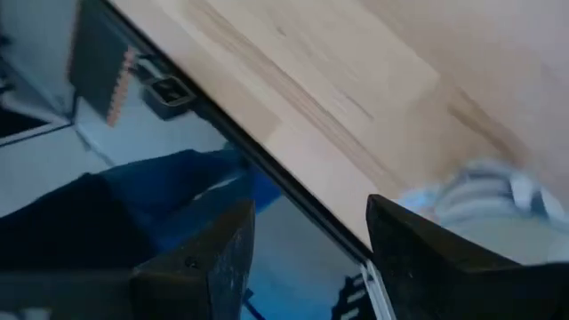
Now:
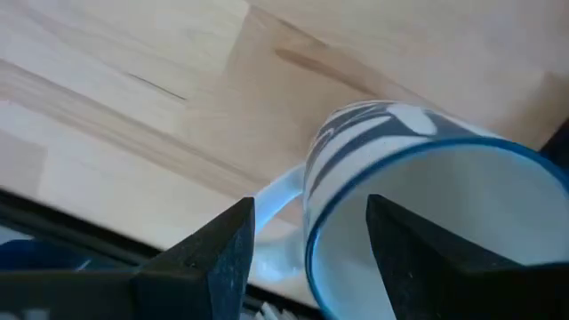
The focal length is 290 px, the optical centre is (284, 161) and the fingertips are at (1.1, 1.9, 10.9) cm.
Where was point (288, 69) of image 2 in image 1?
[451, 121]
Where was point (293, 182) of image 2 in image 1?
[427, 195]
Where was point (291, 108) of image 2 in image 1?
[442, 146]
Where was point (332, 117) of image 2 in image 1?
[471, 163]
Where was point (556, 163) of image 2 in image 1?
out of view
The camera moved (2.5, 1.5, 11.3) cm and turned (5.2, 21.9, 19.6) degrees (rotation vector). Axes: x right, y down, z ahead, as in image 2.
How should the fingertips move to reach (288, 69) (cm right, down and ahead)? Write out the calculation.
Same point in image 1: (451, 121)
Lens distortion: small
With the camera's turn undone = (451, 121) rotated by (-5.2, -21.9, -19.6) degrees = (310, 121)
Shift in y = 121 − 69 = 52 px
Pixels from centre = 121 − 161 = -40 px
Depth = (focal length × move down − pixels from centre × move ahead) / shift = (290 × 1.5 − (-40) × 11.3) / 52 = (435 − (-452)) / 52 = 887 / 52 = 17.1 cm
Right of the camera = (x − centre x) × depth / focal length = (288 − 284) × 17.1 / 290 = 0.2 cm
Down from the camera = (y − centre y) × depth / focal length = (69 − 161) × 17.1 / 290 = -5.4 cm
Offset = (right, down, depth) − fingertips = (0.2, -5.4, 17.1) − (1.1, 1.9, 10.9) = (-0.9, -7.3, 6.2) cm
If I closed now, would that point be between the fingertips? no
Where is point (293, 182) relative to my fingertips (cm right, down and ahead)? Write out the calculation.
Same point in image 1: (427, 195)
Lens distortion: small, but the shift is too small to rely on once the turn is undone
Estimated depth ≈ 19.8 cm
Right of the camera = (x − centre x) × depth / focal length = (293 − 284) × 19.8 / 290 = 0.6 cm
Down from the camera = (y − centre y) × depth / focal length = (182 − 161) × 19.8 / 290 = 1.4 cm
Offset = (right, down, depth) − fingertips = (0.6, 1.4, 19.8) − (1.1, 1.9, 10.9) = (-0.5, -0.5, 8.9) cm
If I closed now, would that point be between the fingertips? no
